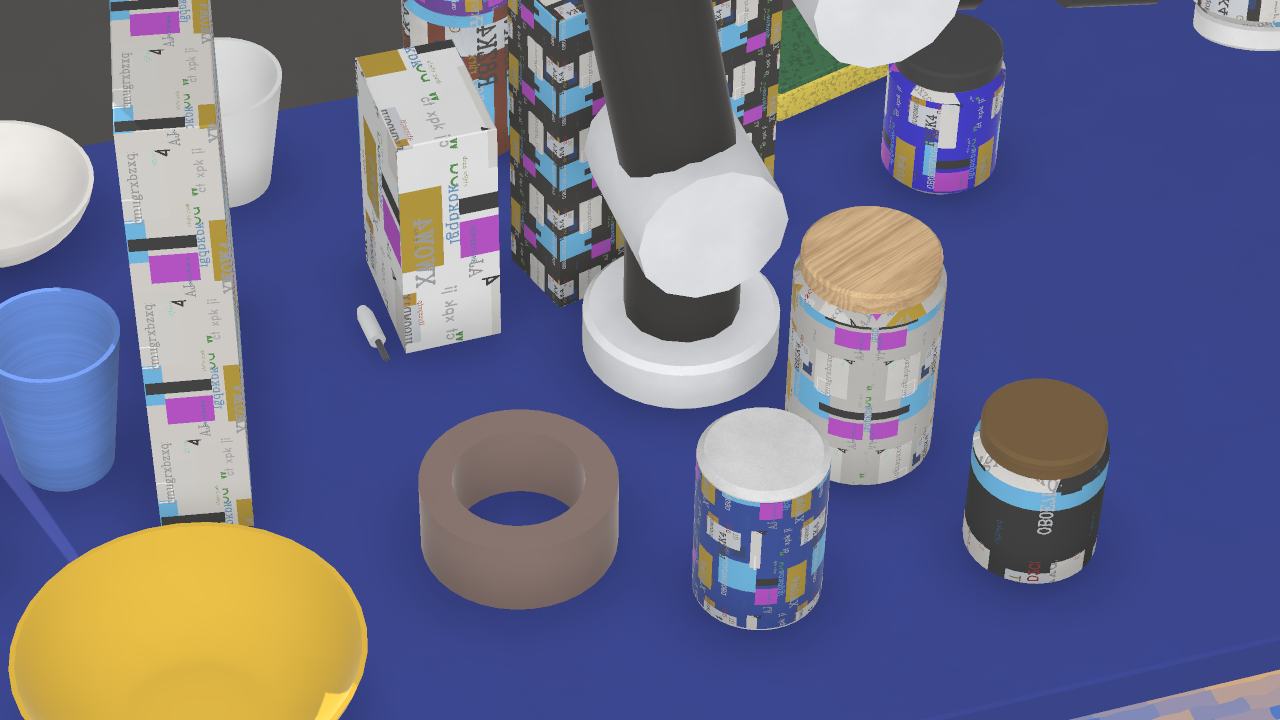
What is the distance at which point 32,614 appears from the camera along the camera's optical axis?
5.778 ft

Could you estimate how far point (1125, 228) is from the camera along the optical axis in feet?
6.883

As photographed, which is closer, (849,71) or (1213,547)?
(1213,547)

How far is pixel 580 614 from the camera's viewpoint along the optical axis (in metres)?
1.842

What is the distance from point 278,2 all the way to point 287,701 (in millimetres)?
892

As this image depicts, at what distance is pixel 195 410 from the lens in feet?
5.977

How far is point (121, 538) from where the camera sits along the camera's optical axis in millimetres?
1801

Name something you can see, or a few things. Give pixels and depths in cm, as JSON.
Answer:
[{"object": "jar", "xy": [946, 110], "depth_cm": 206.6}]

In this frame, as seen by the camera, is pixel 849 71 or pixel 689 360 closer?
pixel 689 360

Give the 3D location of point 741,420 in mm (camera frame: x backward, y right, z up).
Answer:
(-1801, 56, -33)

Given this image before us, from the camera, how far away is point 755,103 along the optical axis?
202.6cm

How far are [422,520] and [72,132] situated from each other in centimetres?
82.4

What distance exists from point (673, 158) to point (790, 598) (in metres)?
0.260

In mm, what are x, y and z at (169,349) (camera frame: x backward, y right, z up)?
(-1789, -258, 6)

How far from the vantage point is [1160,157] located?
7.060 feet

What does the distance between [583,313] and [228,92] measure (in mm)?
304

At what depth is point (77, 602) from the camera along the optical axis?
1.789 m

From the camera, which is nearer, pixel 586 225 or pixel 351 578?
pixel 351 578
